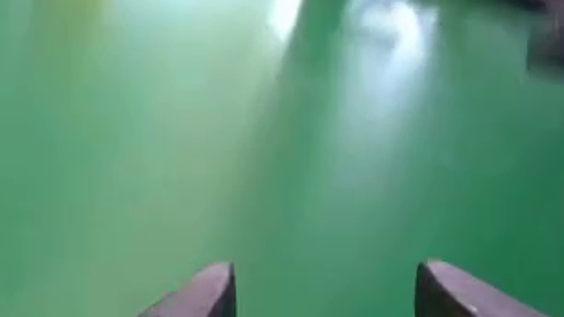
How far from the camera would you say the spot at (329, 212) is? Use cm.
36.7 cm.
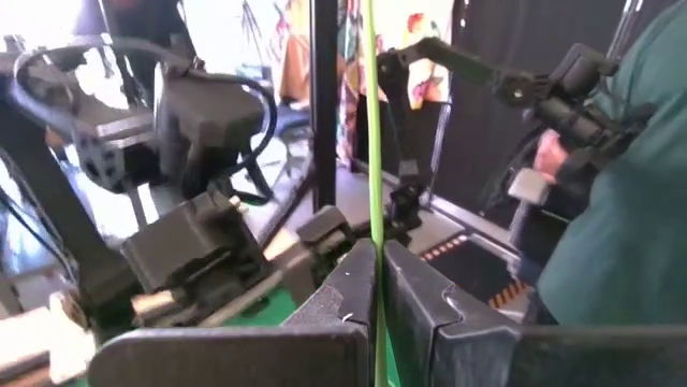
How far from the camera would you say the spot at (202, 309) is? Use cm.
23.1 cm.
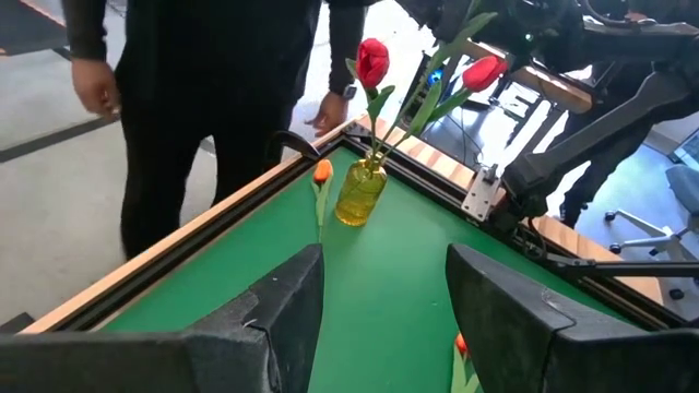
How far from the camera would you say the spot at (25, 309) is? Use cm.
110.9 cm.
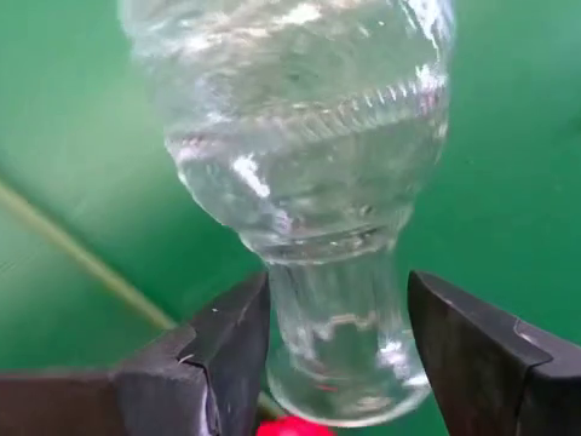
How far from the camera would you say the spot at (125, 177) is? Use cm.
12.9 cm.
